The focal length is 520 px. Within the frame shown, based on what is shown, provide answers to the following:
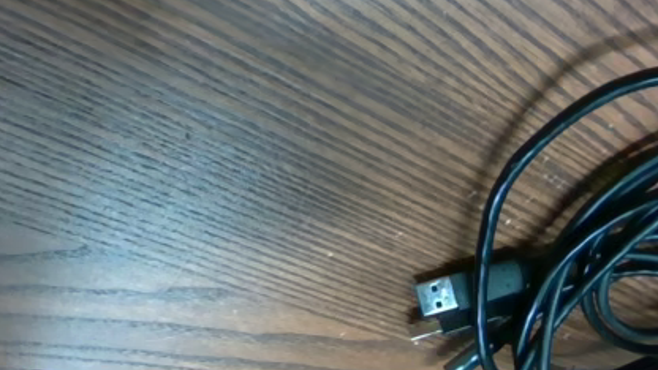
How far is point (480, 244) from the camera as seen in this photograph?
17.0 centimetres

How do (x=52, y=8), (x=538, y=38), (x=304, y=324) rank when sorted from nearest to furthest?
(x=52, y=8) < (x=538, y=38) < (x=304, y=324)

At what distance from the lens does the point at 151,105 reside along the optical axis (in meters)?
0.14

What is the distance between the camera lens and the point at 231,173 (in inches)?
5.94

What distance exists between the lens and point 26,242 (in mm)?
151

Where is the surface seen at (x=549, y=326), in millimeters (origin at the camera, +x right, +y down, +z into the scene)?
(76, 49, 176)

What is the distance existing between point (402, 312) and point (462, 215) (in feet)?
0.15

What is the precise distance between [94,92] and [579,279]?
16.4 centimetres

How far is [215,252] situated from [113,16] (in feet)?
0.25

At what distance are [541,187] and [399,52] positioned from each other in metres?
0.07

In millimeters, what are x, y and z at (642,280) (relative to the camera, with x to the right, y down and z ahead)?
(128, 39, 211)

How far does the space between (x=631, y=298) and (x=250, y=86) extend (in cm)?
18.3

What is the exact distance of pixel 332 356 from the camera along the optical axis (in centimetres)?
20.3

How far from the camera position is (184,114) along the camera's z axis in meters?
0.14

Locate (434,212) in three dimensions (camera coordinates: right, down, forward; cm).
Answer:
(3.5, 0.9, 17.2)

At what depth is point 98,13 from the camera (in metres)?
0.12

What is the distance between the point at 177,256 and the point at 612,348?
19.8cm

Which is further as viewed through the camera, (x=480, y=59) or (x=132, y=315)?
(x=132, y=315)

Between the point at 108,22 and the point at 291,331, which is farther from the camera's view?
the point at 291,331

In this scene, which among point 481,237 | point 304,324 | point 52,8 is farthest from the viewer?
point 304,324

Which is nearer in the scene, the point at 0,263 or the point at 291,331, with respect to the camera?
the point at 0,263

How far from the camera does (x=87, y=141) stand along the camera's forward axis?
13.8cm

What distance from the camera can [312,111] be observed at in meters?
0.15
